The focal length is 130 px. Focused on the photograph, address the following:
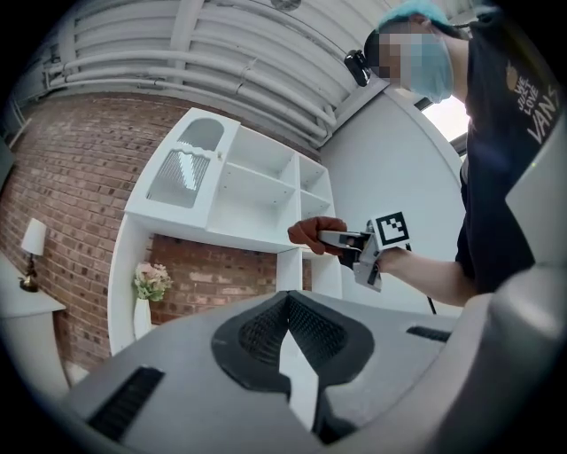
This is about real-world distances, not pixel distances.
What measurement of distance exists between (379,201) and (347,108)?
3.715 feet

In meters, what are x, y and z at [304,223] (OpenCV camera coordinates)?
(0.047, -0.007, 0.327)

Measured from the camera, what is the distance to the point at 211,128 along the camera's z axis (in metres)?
0.543

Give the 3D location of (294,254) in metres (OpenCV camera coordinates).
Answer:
(0.045, 0.143, 0.642)

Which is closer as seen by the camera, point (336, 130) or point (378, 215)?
point (378, 215)

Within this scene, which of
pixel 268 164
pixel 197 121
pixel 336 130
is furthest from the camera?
pixel 336 130

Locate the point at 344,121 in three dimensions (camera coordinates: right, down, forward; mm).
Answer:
(686, -1223, 1258)

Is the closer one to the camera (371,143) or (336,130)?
(371,143)

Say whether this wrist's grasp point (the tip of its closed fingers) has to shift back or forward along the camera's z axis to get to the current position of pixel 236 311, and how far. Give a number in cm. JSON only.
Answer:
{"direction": "back", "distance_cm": 3.6}

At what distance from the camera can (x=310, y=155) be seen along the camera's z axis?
153.5 cm

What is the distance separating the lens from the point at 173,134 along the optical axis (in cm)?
42.6

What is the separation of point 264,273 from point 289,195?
1.653 ft

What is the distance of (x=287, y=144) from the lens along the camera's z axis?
1.363 m

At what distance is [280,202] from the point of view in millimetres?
858

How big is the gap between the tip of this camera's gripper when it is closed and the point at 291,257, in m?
0.563

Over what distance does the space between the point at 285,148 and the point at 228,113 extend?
87.5cm

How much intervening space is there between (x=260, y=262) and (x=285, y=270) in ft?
0.682

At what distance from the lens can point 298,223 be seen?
0.336 metres

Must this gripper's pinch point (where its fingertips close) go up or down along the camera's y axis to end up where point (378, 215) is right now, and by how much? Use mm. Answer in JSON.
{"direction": "up", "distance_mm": 71}

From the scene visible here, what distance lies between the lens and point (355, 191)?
1113 mm

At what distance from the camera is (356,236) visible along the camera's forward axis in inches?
9.91

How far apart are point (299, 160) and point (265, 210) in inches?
15.66

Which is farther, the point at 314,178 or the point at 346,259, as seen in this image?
the point at 314,178

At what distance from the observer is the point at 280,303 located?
93mm

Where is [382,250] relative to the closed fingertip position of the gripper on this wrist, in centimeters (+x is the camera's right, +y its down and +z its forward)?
(16.6, -0.9, 9.9)

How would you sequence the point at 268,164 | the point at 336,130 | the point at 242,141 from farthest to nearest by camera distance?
the point at 336,130 > the point at 268,164 > the point at 242,141

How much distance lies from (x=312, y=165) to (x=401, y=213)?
2.792 ft
